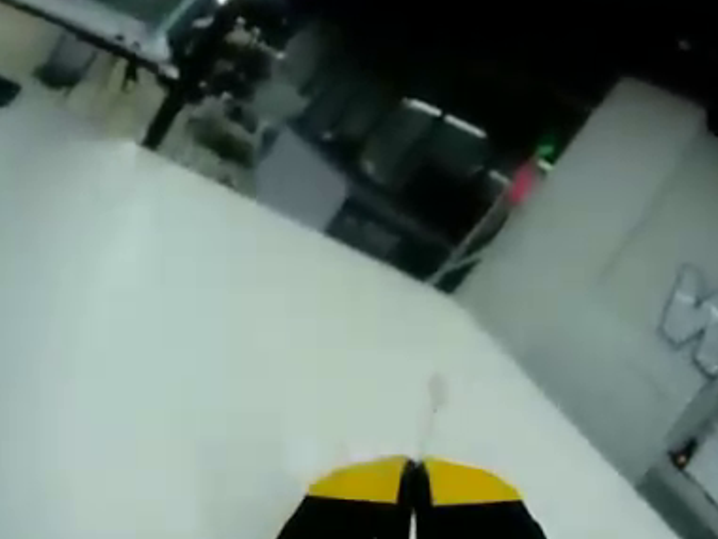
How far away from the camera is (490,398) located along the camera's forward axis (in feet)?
1.777

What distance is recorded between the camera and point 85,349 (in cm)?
20.3

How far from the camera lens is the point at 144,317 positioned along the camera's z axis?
0.871ft

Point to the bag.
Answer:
[434,402]

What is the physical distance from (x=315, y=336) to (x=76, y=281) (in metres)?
0.247

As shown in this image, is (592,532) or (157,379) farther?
(592,532)

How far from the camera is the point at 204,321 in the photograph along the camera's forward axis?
31.4 centimetres

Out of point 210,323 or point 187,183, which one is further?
point 187,183

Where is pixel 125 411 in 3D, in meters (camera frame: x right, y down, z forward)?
(-0.136, 0.080, 0.188)

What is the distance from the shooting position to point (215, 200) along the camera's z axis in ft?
1.857

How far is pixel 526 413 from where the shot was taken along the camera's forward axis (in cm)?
57.0

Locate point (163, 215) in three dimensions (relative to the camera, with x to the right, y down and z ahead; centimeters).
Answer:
(-22.9, -6.1, 41.7)

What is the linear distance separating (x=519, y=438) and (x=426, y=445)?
0.677ft

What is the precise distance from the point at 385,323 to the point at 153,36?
0.521 meters

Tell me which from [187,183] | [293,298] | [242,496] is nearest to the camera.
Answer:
[242,496]

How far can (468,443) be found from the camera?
0.390 meters

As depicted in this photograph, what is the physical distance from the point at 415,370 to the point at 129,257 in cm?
35.7

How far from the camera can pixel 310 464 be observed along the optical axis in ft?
0.804
